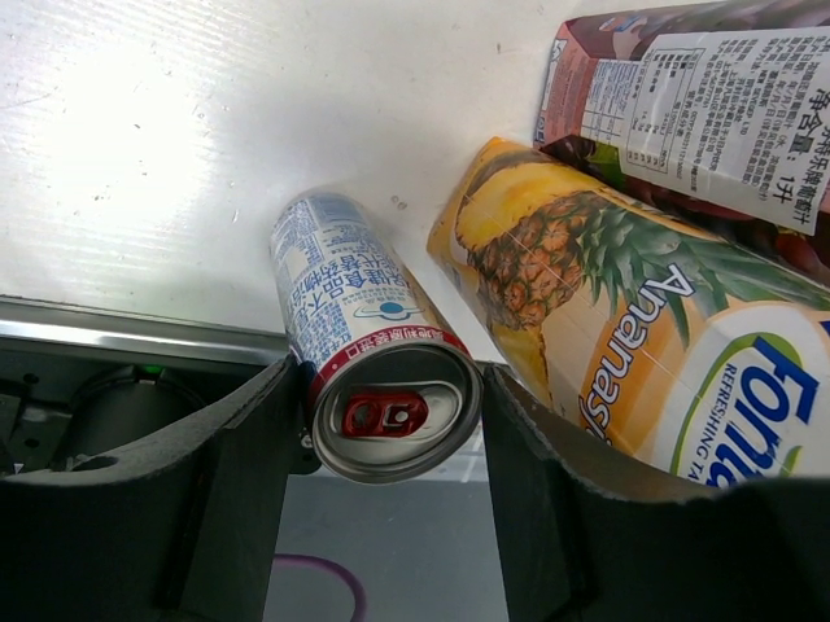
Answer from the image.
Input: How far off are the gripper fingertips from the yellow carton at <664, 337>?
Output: Around 73 mm.
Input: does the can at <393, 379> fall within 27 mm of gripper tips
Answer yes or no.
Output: Yes.
